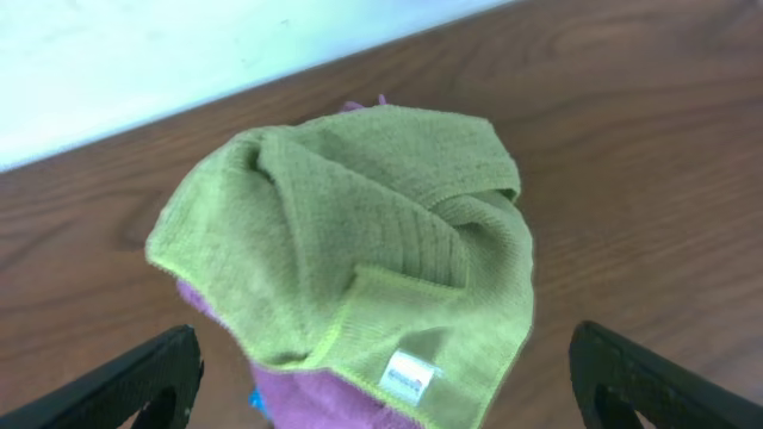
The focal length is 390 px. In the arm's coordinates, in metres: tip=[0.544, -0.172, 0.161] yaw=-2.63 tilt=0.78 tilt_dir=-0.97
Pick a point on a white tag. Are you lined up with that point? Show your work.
White tag: at (409, 373)
Going straight down, the gripper lands at: (395, 353)
Gap right in the image ≈ 0.005 m
Gap up in the image ≈ -0.009 m
Image right, in the arm's axes = (cos(yaw), sin(yaw)) = (cos(-2.63), sin(-2.63)) = (-0.872, -0.490)
Image up, in the arm's axes = (-sin(yaw), cos(yaw)) = (0.490, -0.872)
Move = gap right · image right + gap up · image up = 0.005 · (-0.872, -0.490) + (-0.009) · (0.490, -0.872) = (-0.009, 0.005) m
New position = tip + move = (0.544, -0.172) + (-0.009, 0.005) = (0.535, -0.167) m
Distance to move = √((-0.009)² + 0.005²) = 0.010 m
Lined up (within 0.02 m)? 0.010 < 0.02, so yes
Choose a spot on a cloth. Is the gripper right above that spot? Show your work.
Cloth: at (342, 232)
Going straight down, the gripper lands at: (395, 353)
Gap right in the image ≈ -0.019 m
Gap up in the image ≈ 0.046 m
Image right, in the arm's axes = (cos(yaw), sin(yaw)) = (cos(-2.63), sin(-2.63)) = (-0.872, -0.490)
Image up, in the arm's axes = (-sin(yaw), cos(yaw)) = (0.490, -0.872)
Move = gap right · image right + gap up · image up = -0.019 · (-0.872, -0.490) + 0.046 · (0.490, -0.872) = (0.039, -0.031) m
New position = tip + move = (0.544, -0.172) + (0.039, -0.031) = (0.583, -0.203) m
Distance to move = √(0.039² + (-0.031)²) = 0.050 m
Lined up (within 0.02 m)? 0.050 ≥ 0.02, so no
